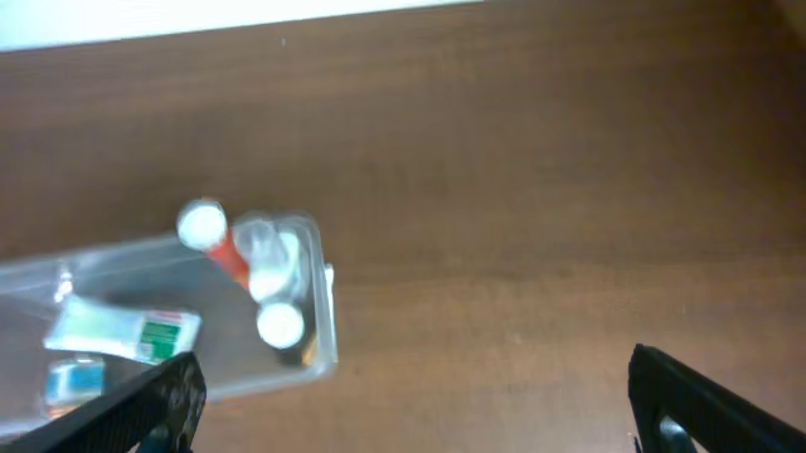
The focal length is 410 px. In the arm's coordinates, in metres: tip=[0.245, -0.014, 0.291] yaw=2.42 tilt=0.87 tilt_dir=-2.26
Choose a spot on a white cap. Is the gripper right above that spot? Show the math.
White cap: at (281, 322)
Where the gripper would land: (415, 406)
Offset right in the image ≈ -0.093 m
Offset up in the image ≈ 0.051 m
Image right, in the arm's axes = (cos(yaw), sin(yaw)) = (cos(2.42), sin(2.42)) = (-0.751, 0.661)
Image up, in the arm's axes = (-sin(yaw), cos(yaw)) = (-0.661, -0.751)
Move = offset right × image right + offset up × image up = -0.093 × (-0.751, 0.661) + 0.051 × (-0.661, -0.751) = (0.036, -0.100) m
Goal = tip + move = (0.245, -0.014) + (0.036, -0.100) = (0.281, -0.114) m
Distance to move = √(0.036² + (-0.100)²) = 0.106 m
Lined up (within 0.02 m)? 0.106 ≥ 0.02, so no
